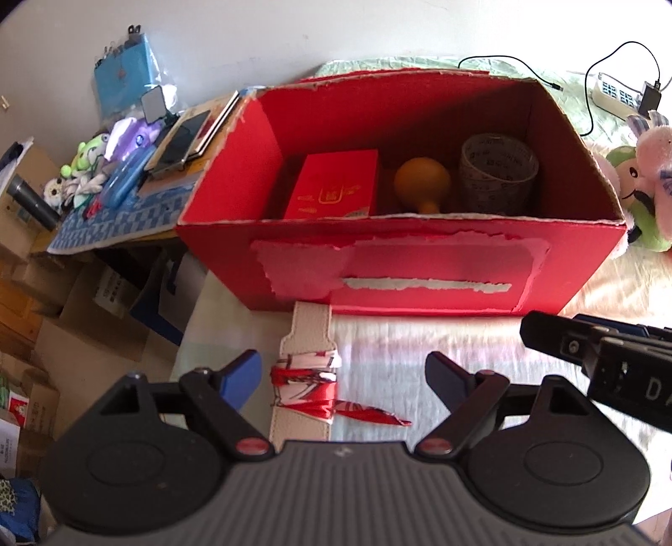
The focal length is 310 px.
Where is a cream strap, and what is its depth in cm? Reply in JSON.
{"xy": [304, 352], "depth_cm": 23.2}
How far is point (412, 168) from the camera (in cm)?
28.2
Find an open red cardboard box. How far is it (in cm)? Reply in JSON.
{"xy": [419, 261], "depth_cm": 18.9}
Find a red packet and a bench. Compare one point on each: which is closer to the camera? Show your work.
Red packet: at (334, 185), depth ~ 30.2 cm
Bench: at (122, 222), depth ~ 45.5 cm
Depths: 30.2 < 45.5
Closer: red packet
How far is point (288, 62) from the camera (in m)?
0.608
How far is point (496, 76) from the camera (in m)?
0.232
